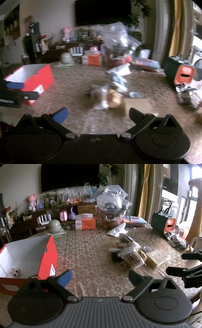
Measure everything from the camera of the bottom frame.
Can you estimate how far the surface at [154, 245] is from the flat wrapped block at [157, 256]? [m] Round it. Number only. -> 0.14
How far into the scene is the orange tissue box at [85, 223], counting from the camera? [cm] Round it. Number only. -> 59
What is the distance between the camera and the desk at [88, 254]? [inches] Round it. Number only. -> 16
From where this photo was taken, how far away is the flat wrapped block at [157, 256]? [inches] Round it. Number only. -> 14
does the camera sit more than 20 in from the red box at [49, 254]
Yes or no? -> no
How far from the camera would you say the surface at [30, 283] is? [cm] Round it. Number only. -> 7
